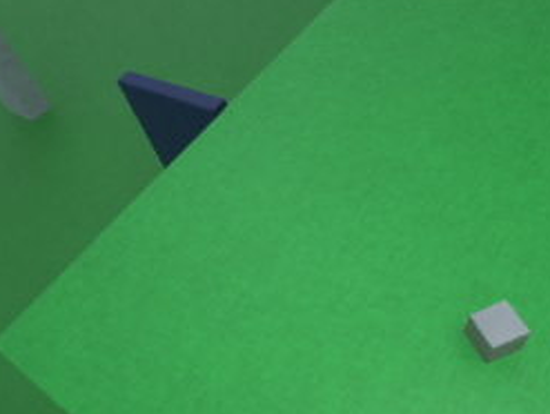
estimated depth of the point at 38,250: 181.2 centimetres.
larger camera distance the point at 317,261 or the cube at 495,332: The point at 317,261.
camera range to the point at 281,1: 270.6 centimetres.
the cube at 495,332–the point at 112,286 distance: 37.7 centimetres.
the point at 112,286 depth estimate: 48.8 centimetres.
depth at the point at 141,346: 42.9 centimetres.
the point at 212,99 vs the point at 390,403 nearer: The point at 390,403.
